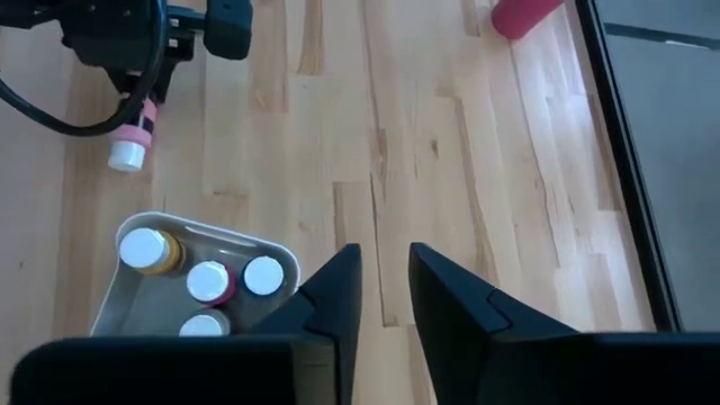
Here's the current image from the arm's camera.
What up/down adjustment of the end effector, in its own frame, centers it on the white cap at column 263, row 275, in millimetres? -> 87 mm down
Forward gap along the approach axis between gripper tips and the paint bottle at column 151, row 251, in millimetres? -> 123 mm
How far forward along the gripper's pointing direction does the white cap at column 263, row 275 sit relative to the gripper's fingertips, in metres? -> 0.130 m
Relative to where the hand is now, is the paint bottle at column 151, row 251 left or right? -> Left
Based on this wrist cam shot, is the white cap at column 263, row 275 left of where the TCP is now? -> Yes
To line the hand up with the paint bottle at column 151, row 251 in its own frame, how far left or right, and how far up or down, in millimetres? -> 151 mm to the left, 64 mm down
